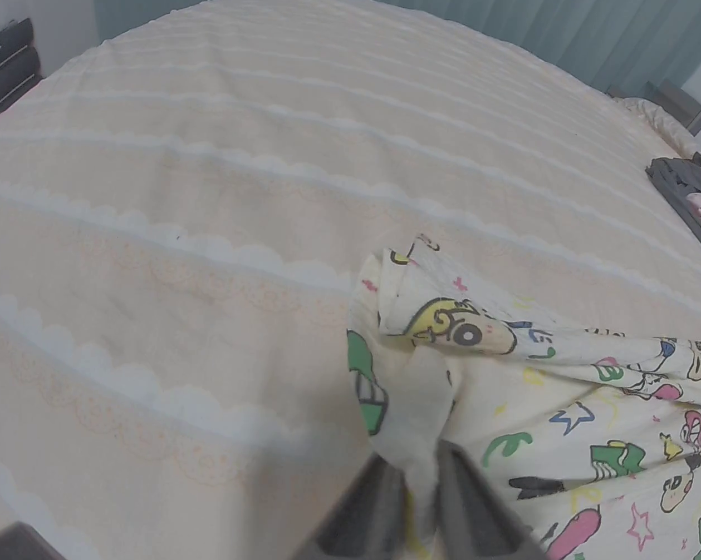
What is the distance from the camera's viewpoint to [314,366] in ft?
0.404

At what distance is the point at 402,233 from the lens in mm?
171

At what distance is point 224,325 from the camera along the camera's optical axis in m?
0.129

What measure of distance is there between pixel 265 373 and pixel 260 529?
0.062m

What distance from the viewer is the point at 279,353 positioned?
12.5cm

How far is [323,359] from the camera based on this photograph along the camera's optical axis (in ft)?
0.411

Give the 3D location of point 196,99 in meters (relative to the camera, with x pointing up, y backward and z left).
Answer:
(0.169, -0.243, 0.153)

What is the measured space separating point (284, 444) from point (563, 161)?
382 millimetres

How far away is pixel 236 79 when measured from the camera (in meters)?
0.275

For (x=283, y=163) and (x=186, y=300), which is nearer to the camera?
(x=186, y=300)

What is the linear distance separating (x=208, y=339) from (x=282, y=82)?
0.277 m

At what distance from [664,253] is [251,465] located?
16.86 inches

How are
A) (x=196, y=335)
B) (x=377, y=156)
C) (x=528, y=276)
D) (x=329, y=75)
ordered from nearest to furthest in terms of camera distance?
(x=196, y=335)
(x=528, y=276)
(x=377, y=156)
(x=329, y=75)

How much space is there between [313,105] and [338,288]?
197mm

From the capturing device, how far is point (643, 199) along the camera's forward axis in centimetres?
27.2

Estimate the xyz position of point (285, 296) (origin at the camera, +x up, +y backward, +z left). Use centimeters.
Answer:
(-0.8, -14.1, 3.1)

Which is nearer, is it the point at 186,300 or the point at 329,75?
the point at 186,300

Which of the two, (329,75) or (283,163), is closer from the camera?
(283,163)

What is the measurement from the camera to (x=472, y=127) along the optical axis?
0.271 meters

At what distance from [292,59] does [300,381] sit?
15.13 inches

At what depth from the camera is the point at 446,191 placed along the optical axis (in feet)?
0.655

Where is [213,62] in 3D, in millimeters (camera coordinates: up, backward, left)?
(266, -304, 182)

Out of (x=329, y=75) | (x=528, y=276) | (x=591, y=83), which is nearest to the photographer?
(x=528, y=276)
